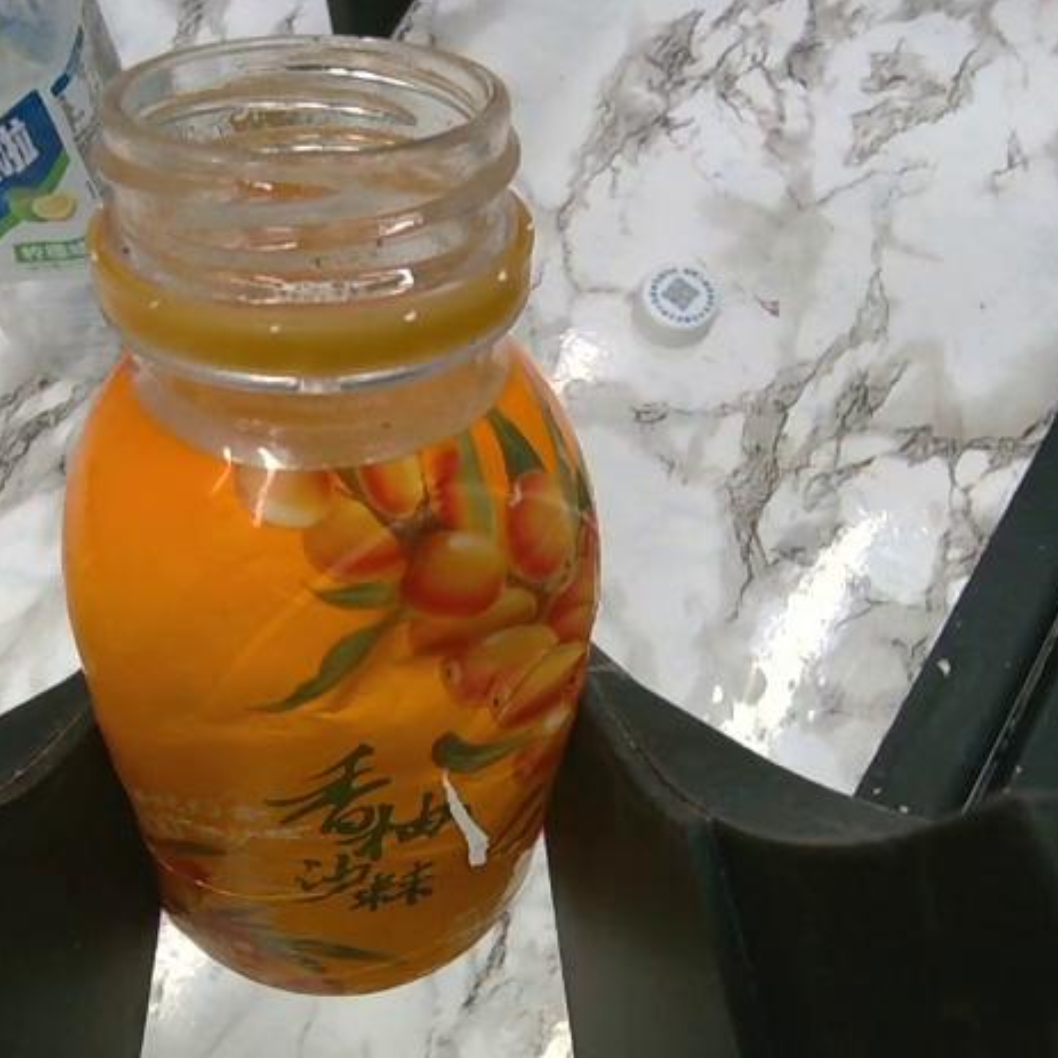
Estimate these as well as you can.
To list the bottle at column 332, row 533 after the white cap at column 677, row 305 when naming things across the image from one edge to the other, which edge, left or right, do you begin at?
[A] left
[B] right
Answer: B
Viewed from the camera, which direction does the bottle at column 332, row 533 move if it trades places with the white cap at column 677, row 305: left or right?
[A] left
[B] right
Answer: B
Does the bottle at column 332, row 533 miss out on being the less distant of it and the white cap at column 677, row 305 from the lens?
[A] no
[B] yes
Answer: A
